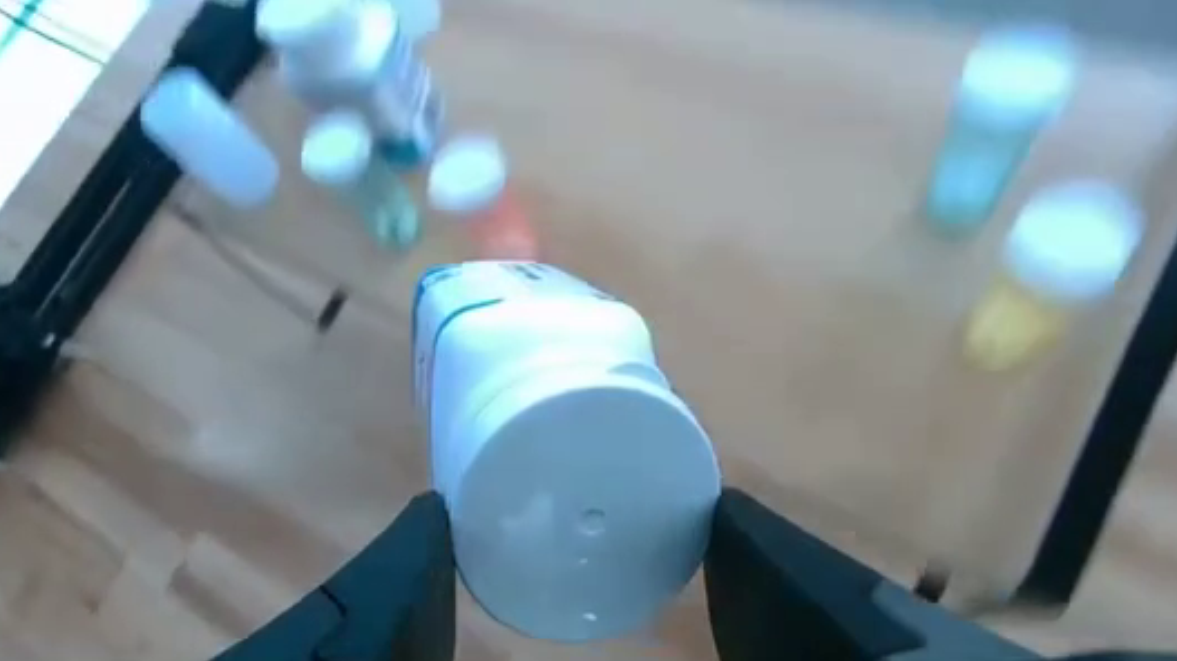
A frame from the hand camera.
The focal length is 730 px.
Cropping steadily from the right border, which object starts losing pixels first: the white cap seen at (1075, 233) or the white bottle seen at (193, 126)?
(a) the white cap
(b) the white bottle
(a)
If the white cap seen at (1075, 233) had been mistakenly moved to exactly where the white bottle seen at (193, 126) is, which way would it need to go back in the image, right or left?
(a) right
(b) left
(a)
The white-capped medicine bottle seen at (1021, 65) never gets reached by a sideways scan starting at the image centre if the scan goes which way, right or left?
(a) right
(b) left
(b)
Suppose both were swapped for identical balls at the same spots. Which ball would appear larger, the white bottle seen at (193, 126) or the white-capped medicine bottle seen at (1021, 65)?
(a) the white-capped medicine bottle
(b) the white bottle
(a)
